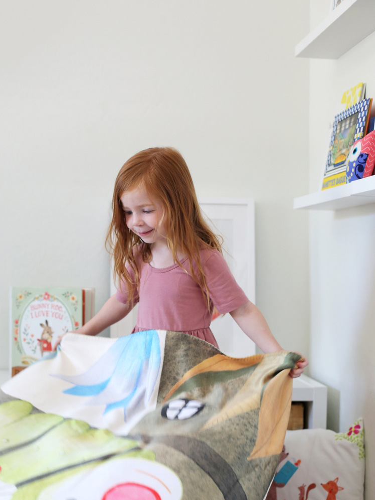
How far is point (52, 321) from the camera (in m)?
1.756
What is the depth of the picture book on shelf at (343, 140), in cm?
140.7
